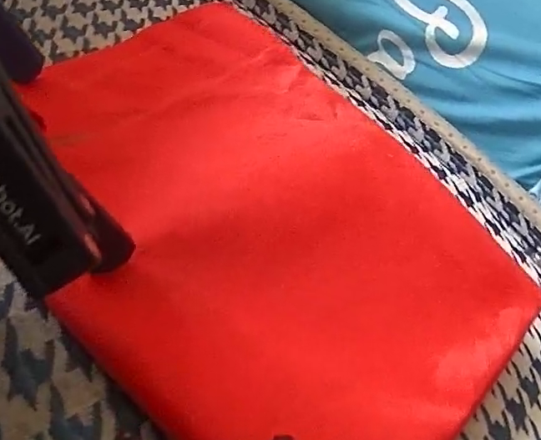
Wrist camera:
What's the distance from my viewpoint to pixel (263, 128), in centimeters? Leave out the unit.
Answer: 28.5
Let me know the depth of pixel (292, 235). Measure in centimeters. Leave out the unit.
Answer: 24.6
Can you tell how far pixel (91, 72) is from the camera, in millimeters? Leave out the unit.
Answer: 284
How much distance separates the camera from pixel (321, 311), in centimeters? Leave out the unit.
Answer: 22.9
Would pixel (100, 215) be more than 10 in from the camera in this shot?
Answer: no
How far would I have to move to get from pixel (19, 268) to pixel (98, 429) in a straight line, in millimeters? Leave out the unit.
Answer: 59
